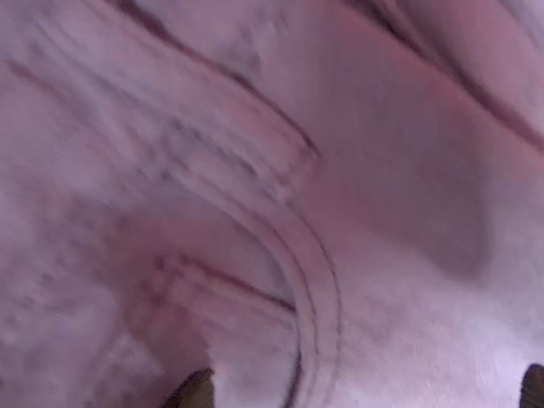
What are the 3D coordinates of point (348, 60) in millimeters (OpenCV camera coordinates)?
(20, -35, 105)

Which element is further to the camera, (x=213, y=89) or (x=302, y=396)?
(x=302, y=396)

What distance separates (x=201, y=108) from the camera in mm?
102

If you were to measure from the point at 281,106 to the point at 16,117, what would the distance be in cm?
5.3

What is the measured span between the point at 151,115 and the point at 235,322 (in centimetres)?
5.3

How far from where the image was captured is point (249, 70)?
10.2cm

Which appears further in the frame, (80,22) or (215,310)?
(215,310)

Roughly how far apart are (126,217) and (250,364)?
4.8cm

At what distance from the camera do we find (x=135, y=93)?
98 mm

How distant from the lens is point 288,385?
0.125 metres

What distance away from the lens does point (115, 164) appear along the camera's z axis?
102 millimetres

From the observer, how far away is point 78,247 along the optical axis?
10.6 centimetres

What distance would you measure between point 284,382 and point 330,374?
0.043 ft

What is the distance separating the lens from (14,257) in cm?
10.3

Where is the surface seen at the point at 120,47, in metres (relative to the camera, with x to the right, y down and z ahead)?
(-0.031, -0.031, 0.095)

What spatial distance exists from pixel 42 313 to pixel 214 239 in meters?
0.037

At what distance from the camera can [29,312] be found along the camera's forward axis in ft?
0.351

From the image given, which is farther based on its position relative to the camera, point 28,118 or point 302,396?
point 302,396

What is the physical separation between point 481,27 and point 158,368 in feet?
0.380

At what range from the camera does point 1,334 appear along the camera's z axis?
107 millimetres

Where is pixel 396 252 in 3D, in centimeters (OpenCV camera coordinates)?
(3.7, 1.3, 12.1)
